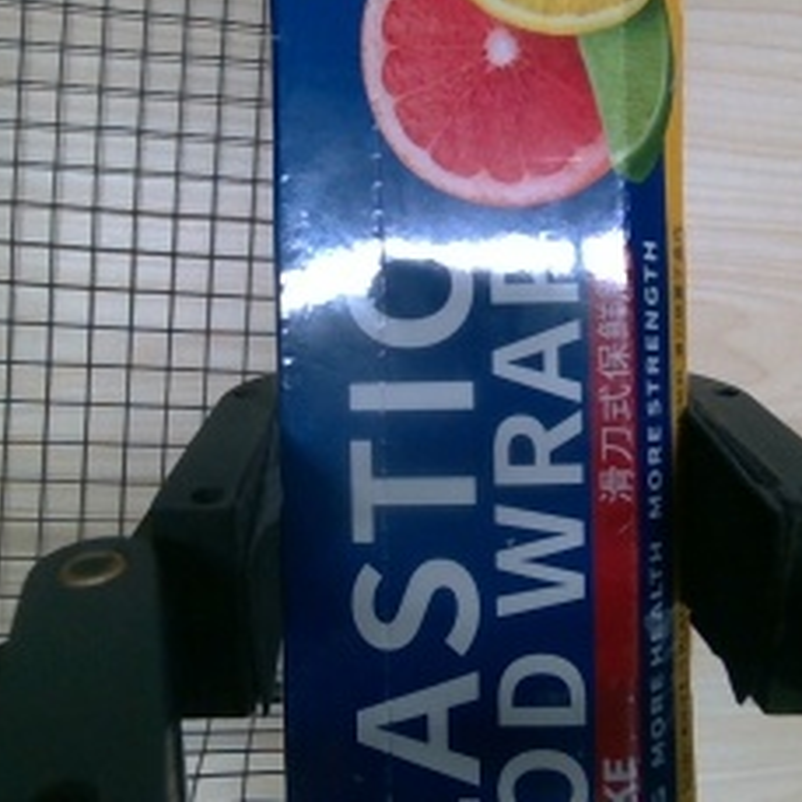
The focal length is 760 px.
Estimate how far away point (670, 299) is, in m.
0.085
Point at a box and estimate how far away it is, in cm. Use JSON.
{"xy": [474, 99], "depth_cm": 8.4}
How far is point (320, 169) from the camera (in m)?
0.085
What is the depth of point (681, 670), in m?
0.085
